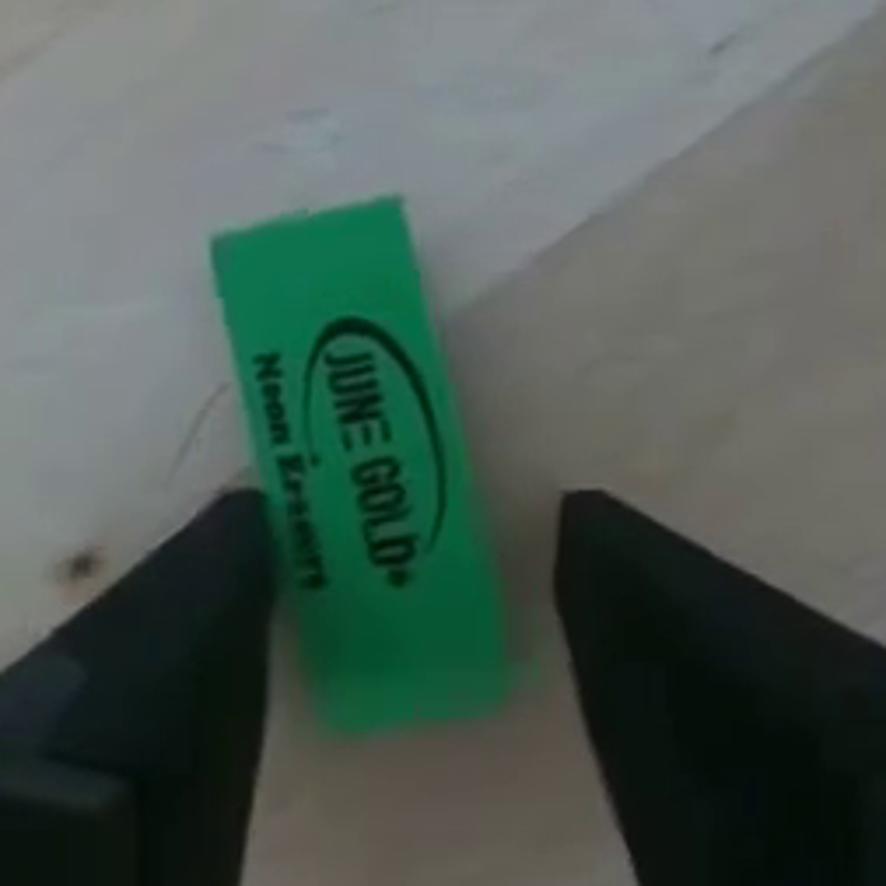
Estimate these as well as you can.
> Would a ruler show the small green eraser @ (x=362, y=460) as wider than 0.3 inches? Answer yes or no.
yes
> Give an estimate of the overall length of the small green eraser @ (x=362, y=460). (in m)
0.047
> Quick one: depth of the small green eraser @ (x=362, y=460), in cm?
10.1
